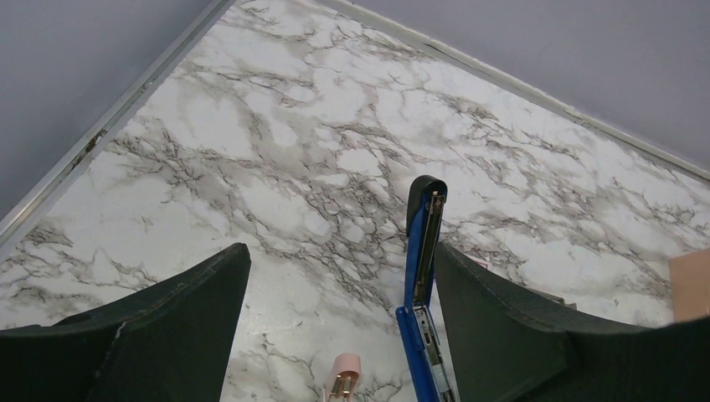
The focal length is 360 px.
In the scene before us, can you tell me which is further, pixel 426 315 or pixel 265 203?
pixel 265 203

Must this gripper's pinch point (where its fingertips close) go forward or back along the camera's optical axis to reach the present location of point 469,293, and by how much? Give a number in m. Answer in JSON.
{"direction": "back", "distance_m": 0.044}

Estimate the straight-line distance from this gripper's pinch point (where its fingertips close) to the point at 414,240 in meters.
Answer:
0.204

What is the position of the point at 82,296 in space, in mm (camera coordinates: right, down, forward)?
(-256, 84, 332)

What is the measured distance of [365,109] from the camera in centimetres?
50.4

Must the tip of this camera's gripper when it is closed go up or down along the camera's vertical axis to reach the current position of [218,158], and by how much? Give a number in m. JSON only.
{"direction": "up", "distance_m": 0.073}

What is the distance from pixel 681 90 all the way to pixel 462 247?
442 mm

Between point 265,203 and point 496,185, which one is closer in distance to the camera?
point 265,203

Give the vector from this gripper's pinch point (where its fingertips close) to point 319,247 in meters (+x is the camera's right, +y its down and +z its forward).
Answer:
(-0.036, 0.028, 0.256)

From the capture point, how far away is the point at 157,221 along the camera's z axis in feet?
1.233

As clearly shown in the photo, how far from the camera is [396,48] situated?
57.1 centimetres

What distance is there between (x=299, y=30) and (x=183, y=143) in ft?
0.826

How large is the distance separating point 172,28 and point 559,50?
1.890 ft

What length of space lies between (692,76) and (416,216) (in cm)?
51.8

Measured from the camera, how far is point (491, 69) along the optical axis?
60.2 cm

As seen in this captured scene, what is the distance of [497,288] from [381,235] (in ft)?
1.097

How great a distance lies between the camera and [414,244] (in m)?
0.343

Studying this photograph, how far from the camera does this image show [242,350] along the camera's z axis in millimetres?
345

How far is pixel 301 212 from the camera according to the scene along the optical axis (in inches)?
16.45

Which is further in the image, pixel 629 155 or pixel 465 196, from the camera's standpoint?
pixel 629 155

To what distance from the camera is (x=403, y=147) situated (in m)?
0.492

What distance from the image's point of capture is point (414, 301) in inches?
14.55

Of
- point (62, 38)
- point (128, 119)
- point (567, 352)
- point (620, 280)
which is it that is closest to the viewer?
point (567, 352)

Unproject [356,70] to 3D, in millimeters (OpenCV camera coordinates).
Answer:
(-3, -197, 531)

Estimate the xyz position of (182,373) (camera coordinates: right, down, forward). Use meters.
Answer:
(-0.044, 0.042, 0.091)

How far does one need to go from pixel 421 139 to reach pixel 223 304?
1.400 feet

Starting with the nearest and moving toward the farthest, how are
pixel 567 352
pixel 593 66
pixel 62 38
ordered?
pixel 567 352 → pixel 62 38 → pixel 593 66
